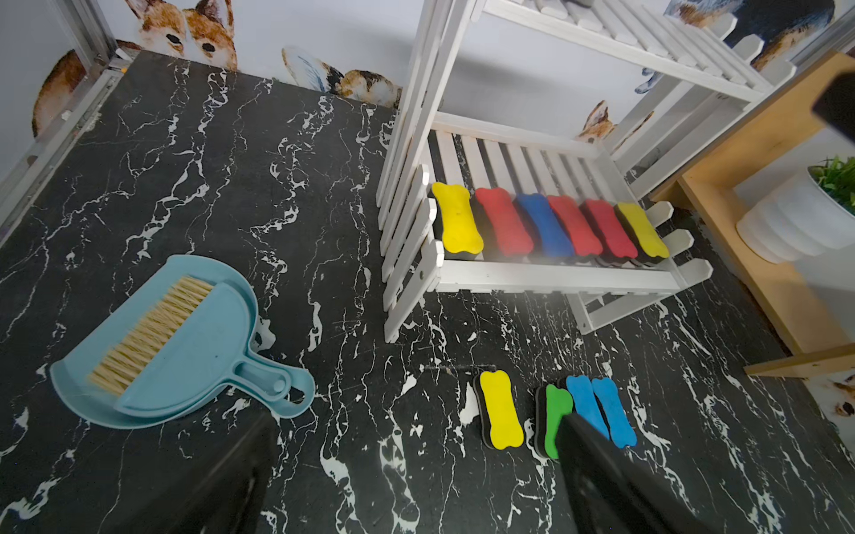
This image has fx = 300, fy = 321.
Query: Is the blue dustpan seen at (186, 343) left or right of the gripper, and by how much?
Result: left: 21.0 cm
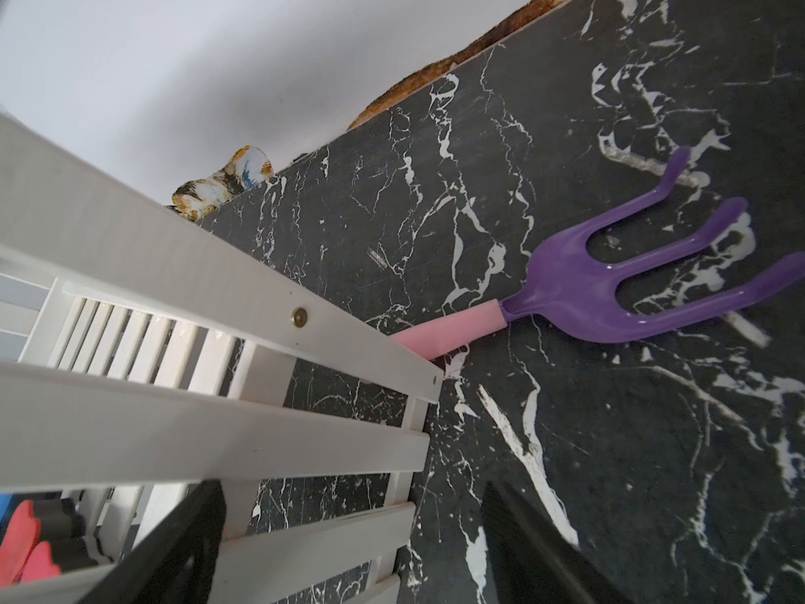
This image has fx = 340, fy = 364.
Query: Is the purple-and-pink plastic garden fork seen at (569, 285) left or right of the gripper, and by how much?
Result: right: 11.8 cm
